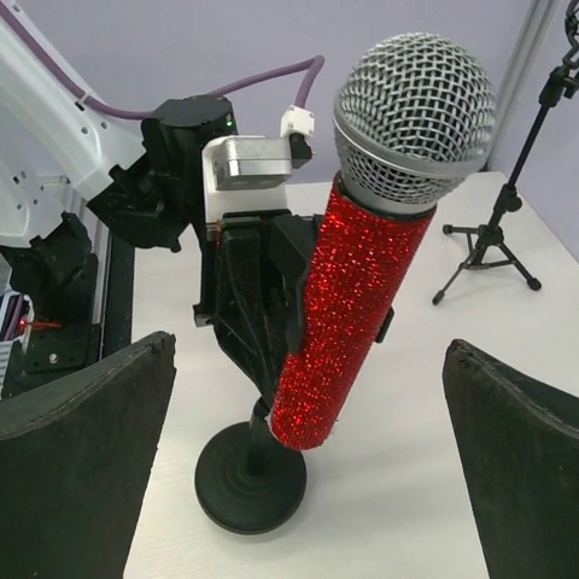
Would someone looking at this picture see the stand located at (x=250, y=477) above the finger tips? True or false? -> False.
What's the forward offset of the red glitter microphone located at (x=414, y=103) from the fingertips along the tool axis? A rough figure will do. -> The red glitter microphone located at (x=414, y=103): 4cm.
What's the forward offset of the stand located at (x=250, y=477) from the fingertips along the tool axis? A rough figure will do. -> The stand located at (x=250, y=477): 7cm.
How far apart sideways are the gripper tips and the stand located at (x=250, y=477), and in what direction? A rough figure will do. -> It comes to 6cm to the left.
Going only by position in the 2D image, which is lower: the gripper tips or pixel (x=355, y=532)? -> Pixel (x=355, y=532) is lower in the 2D image.
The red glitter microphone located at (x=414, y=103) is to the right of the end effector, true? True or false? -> True.
